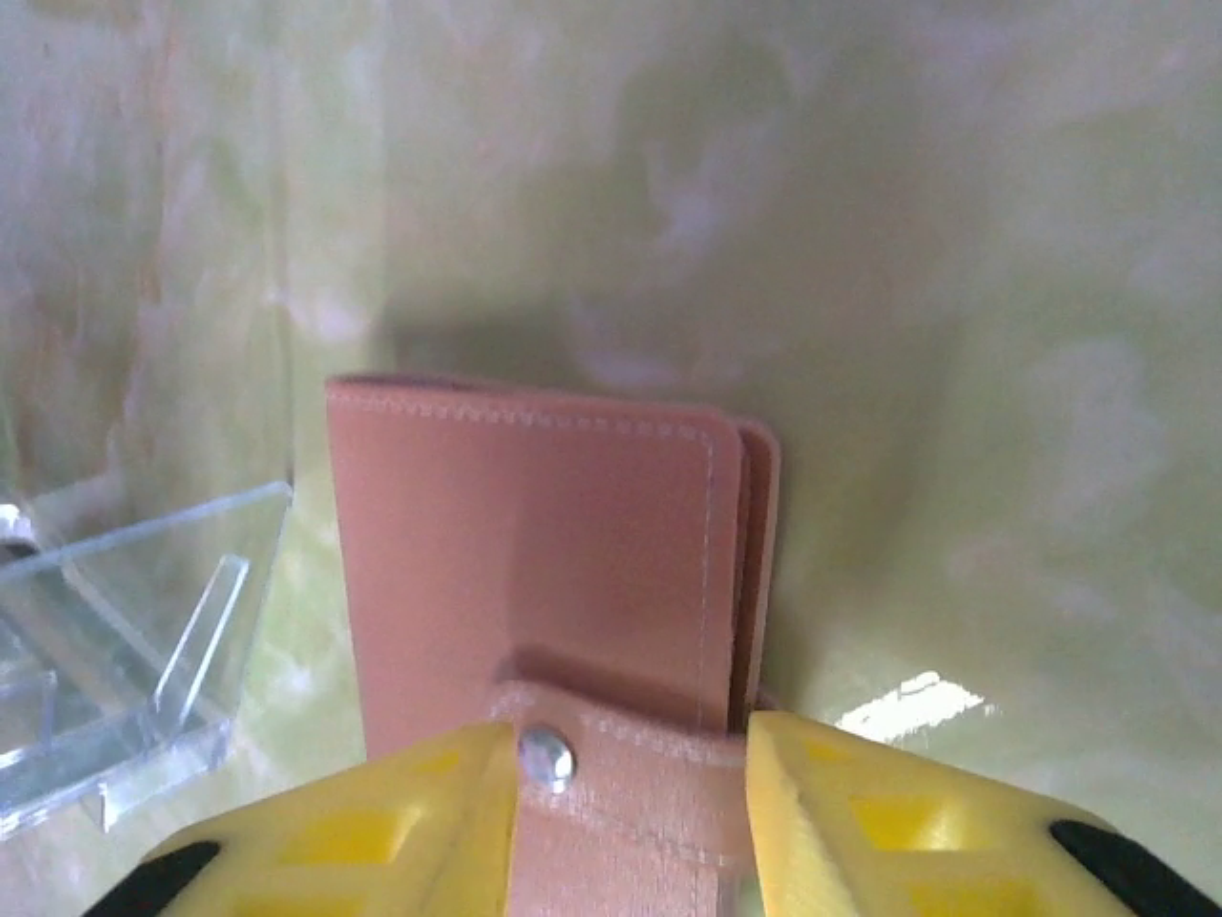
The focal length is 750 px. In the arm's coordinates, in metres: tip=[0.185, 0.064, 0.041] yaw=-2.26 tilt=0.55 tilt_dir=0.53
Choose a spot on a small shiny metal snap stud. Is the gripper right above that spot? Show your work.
Small shiny metal snap stud: pixel (548, 765)
Going straight down, the gripper lands at: (672, 703)
Offset right in the picture: about -0.020 m
Offset up in the picture: about -0.014 m
Picture right, in the arm's axes = (cos(yaw), sin(yaw)) = (cos(-2.26), sin(-2.26)) = (-0.636, -0.772)
Picture up, in the arm's axes = (-sin(yaw), cos(yaw)) = (0.772, -0.636)
Move = offset right * picture right + offset up * picture up = -0.020 * (-0.636, -0.772) + (-0.014) * (0.772, -0.636) = (0.002, 0.024) m
New position = tip + move = (0.185, 0.064) + (0.002, 0.024) = (0.187, 0.088) m
Length of the move = sqrt(0.002^2 + 0.024^2) = 0.024 m
Lined up (within 0.02 m)? 0.024 >= 0.02, so no
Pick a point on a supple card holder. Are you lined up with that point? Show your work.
Supple card holder: pixel (558, 545)
Going straight down, the gripper lands at: (672, 703)
Offset right in the picture: about -0.018 m
Offset up in the picture: about 0.020 m
Picture right, in the arm's axes = (cos(yaw), sin(yaw)) = (cos(-2.26), sin(-2.26)) = (-0.636, -0.772)
Picture up, in the arm's axes = (-sin(yaw), cos(yaw)) = (0.772, -0.636)
Move = offset right * picture right + offset up * picture up = -0.018 * (-0.636, -0.772) + 0.020 * (0.772, -0.636) = (0.027, 0.001) m
New position = tip + move = (0.185, 0.064) + (0.027, 0.001) = (0.212, 0.065) m
Length of the move = sqrt(0.027^2 + 0.001^2) = 0.027 m
Lined up (within 0.02 m)? 0.027 >= 0.02, so no
